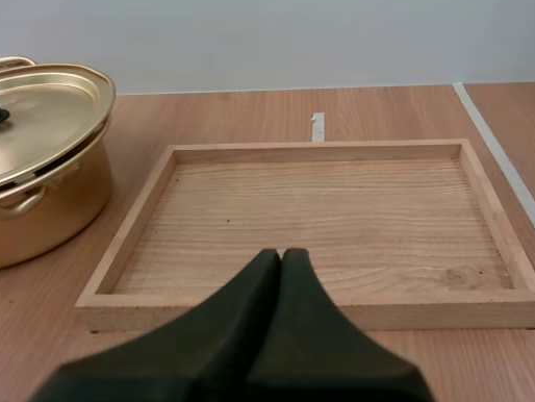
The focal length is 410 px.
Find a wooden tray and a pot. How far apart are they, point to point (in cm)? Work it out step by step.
Wooden tray: at (401, 221), depth ≈ 29.0 cm
Pot: at (51, 108), depth ≈ 30.3 cm
Offset across the image ≈ 27.3 cm
Depth offset = 30.3 - 29.0 = 1.3 cm
Straight-line distance = √(offset across the image² + depth offset²) = √(27.3² + 1.3²) = 27.3 cm
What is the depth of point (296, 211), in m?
0.301
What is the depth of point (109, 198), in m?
0.332
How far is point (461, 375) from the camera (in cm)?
20.8
